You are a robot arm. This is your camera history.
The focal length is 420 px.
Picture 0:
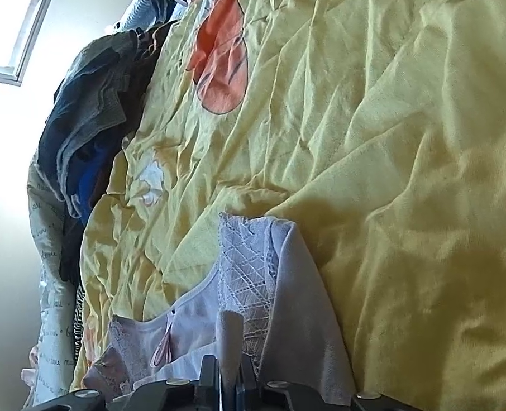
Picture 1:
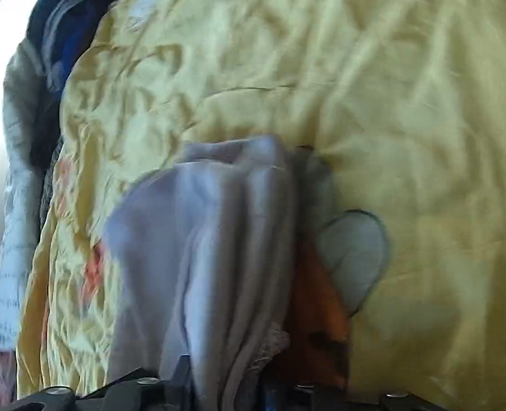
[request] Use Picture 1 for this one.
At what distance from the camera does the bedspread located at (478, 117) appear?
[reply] Approximately 101mm.
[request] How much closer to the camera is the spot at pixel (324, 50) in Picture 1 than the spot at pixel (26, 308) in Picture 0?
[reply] 1603mm.
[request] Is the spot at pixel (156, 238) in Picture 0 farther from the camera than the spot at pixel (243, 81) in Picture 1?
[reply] Yep.
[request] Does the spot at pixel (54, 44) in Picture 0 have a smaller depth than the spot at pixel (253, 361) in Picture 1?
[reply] Nope.
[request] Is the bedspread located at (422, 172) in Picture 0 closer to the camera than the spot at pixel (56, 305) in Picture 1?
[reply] Yep.
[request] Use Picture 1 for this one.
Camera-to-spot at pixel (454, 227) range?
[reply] Approximately 101mm.
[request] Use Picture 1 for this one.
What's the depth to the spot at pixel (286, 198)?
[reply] Approximately 136mm.
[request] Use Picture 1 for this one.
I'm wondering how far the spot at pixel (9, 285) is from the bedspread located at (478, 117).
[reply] Approximately 1000mm.
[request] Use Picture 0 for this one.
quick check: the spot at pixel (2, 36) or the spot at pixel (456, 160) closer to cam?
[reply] The spot at pixel (456, 160).
